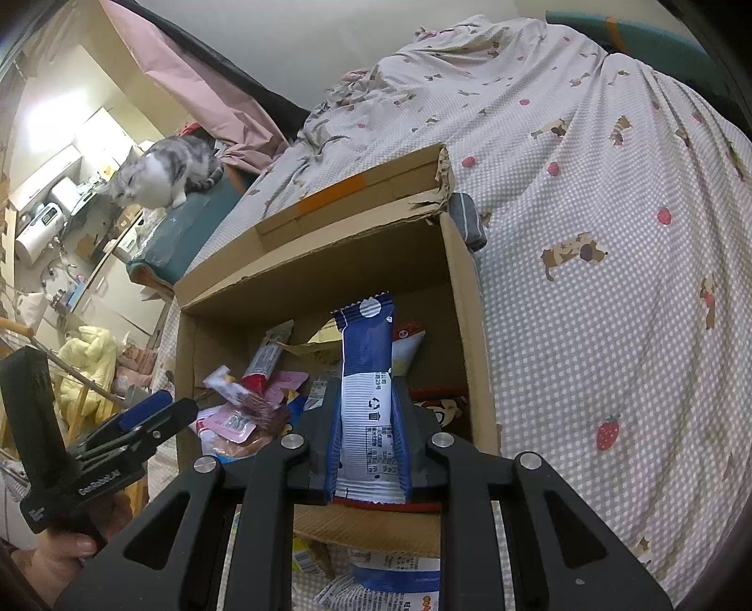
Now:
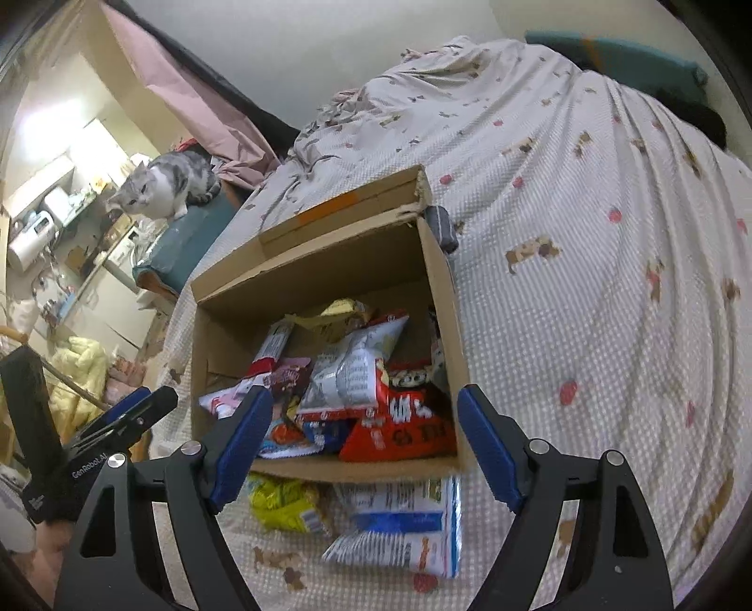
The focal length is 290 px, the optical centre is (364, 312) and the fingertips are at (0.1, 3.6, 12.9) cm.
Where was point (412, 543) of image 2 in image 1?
[411, 601]
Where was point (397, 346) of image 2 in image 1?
[410, 369]
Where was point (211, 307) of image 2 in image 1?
[197, 313]
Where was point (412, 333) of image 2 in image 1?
[427, 353]
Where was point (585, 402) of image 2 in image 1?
[626, 449]
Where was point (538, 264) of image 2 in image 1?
[580, 270]
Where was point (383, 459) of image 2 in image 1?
[386, 508]
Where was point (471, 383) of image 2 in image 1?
[496, 418]
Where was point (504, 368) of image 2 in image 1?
[536, 400]
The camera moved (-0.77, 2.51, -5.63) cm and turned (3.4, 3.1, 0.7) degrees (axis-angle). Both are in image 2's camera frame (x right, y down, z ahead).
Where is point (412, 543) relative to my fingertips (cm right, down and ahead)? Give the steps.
Same point in image 1: (411, 601)
Lens distortion: too large to triangulate
Estimated depth ≈ 16.1 cm
Right of the camera ≈ 3.5 cm
Down from the camera ≈ 17.0 cm
Offset = (right, down, depth) - fingertips = (3.5, 17.0, 16.1) - (0.1, 3.6, 12.9) = (3.4, 13.4, 3.2) cm
Between the fingers? no
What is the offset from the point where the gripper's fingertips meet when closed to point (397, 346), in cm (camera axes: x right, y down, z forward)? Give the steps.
Same point in image 1: (410, 369)
Lens distortion: small
With the camera's turn undone = (410, 369) rotated by (-3.4, -3.1, -0.7) degrees = (395, 386)
Parallax in y = 386 - 346 = 40 px
Pixels from centre = 386 - 312 = 74 px
Depth = (focal length * move down - pixels from centre * move ahead) / parallax = (290 * 2.51 - 74 * (-5.63)) / 40 = (727.9 - (-416.62)) / 40 = 1144.52 / 40 = 28.6 cm
Right of the camera = (x - centre x) * depth / focal length = (397 - 364) * 28.6 / 290 = 3.3 cm
Down from the camera = (y - centre y) * depth / focal length = (346 - 312) * 28.6 / 290 = 3.4 cm
Offset = (right, down, depth) - fingertips = (3.3, 3.4, 28.6) - (0.1, 3.6, 12.9) = (3.2, -0.2, 15.7) cm
Between the fingers? no
